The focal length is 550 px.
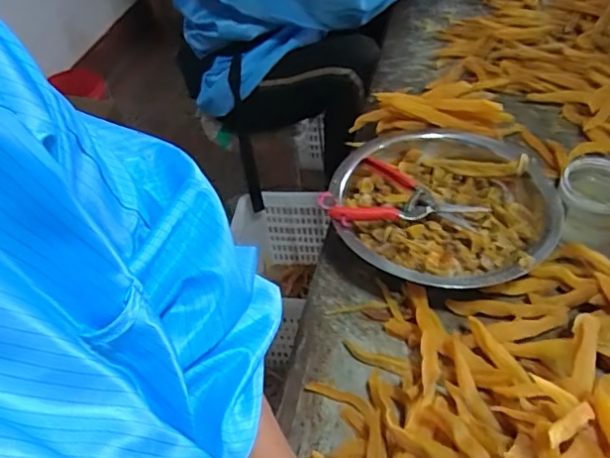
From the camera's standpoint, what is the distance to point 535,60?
38.48 inches

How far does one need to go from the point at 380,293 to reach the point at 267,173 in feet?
4.726

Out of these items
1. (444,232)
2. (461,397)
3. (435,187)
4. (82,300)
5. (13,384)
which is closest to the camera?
(13,384)

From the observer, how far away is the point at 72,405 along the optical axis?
0.676 ft

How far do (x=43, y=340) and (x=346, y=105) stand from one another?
3.248ft

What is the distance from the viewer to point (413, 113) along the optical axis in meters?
0.785

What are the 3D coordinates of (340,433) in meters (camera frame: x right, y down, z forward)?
(0.036, 0.210, 0.569)

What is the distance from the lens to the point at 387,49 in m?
1.098

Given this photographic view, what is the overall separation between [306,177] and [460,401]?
1506 millimetres

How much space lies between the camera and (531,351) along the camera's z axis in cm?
59.9

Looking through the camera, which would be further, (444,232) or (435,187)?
(435,187)

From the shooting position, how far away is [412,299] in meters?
0.635

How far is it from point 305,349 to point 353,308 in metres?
0.077

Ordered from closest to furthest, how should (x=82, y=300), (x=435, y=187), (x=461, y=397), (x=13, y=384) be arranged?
(x=13, y=384) < (x=82, y=300) < (x=461, y=397) < (x=435, y=187)

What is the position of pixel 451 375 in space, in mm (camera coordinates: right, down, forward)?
(158, 158, 598)

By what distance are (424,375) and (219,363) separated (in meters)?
0.286

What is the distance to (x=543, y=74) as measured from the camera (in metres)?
0.940

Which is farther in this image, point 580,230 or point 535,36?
point 535,36

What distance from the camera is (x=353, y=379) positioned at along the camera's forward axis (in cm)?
60.7

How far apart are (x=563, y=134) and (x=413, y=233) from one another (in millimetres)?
358

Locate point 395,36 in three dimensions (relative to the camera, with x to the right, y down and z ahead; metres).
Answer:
(0.188, -0.399, 1.132)

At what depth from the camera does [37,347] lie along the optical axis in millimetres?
193

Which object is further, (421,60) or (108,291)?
(421,60)
